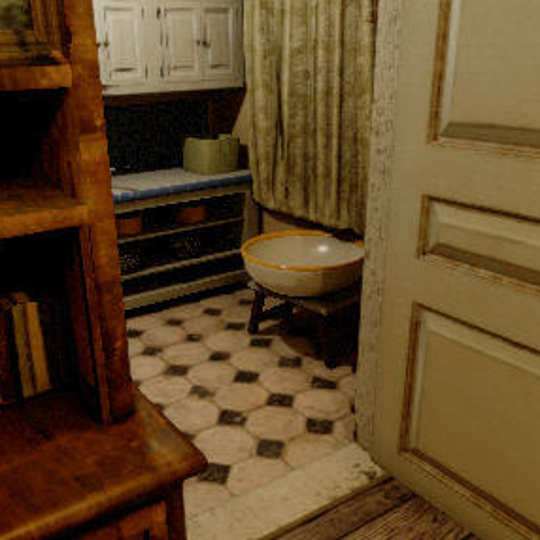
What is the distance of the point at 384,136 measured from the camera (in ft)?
6.83

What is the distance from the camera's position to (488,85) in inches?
67.2

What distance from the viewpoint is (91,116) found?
89cm

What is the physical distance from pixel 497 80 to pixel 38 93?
1.22 meters

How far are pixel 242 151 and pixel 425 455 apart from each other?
2679mm

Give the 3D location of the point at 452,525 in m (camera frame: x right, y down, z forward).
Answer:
(0.63, 0.91, 2.13)

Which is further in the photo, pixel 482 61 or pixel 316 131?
pixel 316 131

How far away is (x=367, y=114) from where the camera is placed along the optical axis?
10.1 feet

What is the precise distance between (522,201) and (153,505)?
127 centimetres

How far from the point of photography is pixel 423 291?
6.66 feet

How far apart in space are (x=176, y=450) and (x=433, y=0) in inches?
57.9

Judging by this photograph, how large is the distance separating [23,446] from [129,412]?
0.61 feet

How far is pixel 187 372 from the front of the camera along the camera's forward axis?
3.15 metres

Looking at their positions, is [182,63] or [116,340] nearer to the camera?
[116,340]

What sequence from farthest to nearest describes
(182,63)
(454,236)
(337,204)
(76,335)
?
(182,63) → (337,204) → (454,236) → (76,335)

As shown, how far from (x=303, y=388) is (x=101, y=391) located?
6.83 feet

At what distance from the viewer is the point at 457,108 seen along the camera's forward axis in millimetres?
1796

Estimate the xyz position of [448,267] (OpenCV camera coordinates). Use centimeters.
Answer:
(55, 0, 194)

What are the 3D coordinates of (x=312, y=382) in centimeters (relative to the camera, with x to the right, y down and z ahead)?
(21, 58, 307)

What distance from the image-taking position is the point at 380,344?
2.25 m

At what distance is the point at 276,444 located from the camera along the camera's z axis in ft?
8.43

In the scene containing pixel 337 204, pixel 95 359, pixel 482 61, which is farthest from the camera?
pixel 337 204

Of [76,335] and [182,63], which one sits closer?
[76,335]
